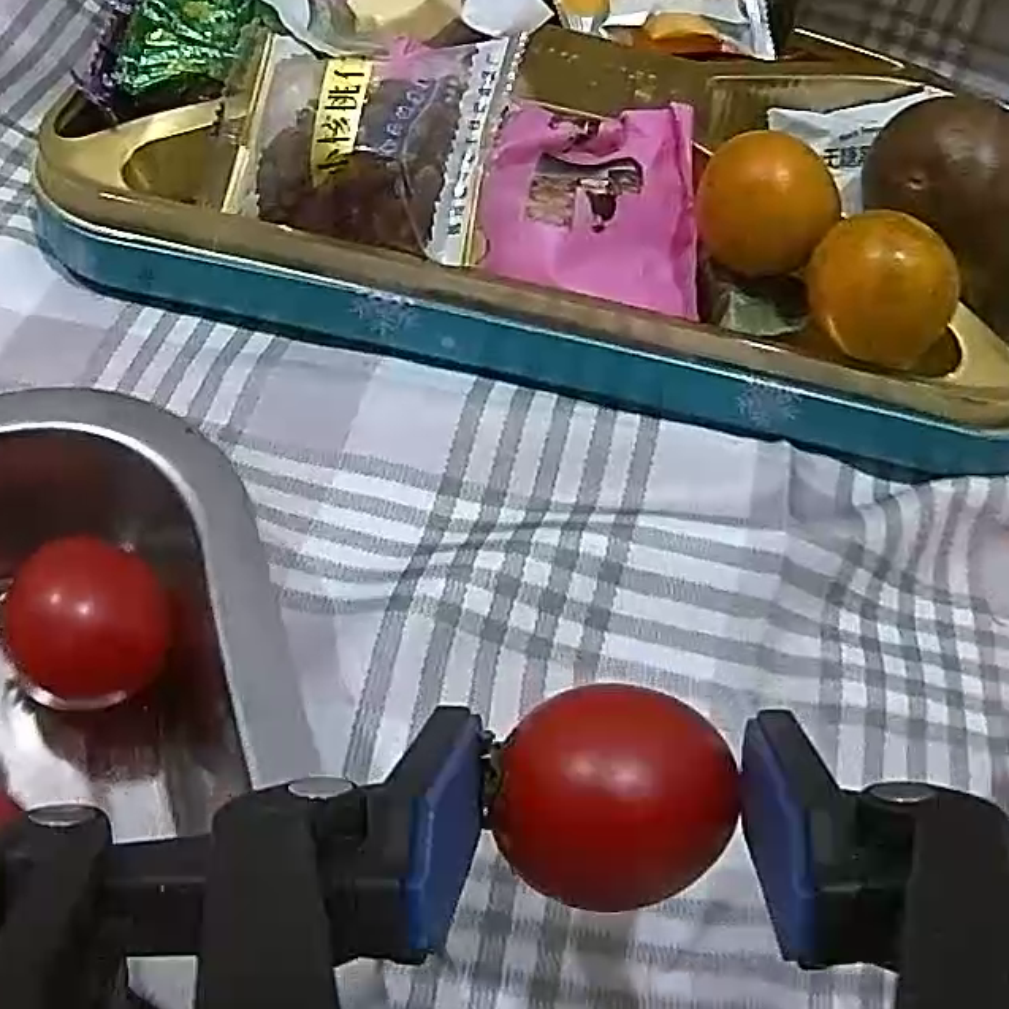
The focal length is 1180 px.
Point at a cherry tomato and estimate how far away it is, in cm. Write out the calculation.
Position in the image: (616, 795)
Endpoints: (591, 911), (641, 687)
Span in pixels = √((641 - 591)² + (911 - 687)²) = 230 px
Physical span ≈ 2.9 cm
Depth = focal length · physical span / span in pixels = 1180 · 2.9 / 230 = 14.9 cm
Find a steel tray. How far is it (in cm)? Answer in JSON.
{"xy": [209, 475], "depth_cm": 22.0}
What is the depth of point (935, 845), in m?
0.09
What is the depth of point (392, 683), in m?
0.23
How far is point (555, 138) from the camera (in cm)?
30.8
